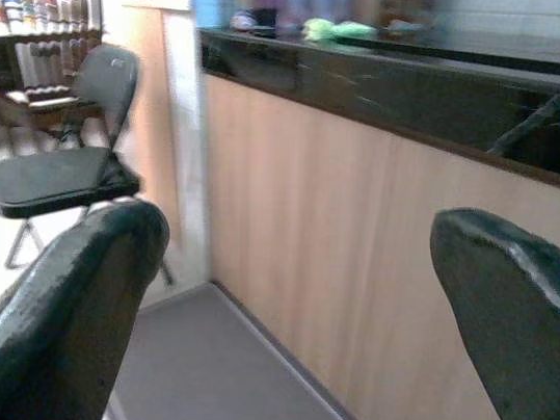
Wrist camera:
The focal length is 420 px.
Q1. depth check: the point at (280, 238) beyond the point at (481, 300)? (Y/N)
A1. Y.

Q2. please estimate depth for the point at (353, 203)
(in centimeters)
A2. About 81.3 centimetres.

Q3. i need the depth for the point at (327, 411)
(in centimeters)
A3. About 107.3 centimetres.

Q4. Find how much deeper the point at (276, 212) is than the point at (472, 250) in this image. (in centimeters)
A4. About 93.8 centimetres.

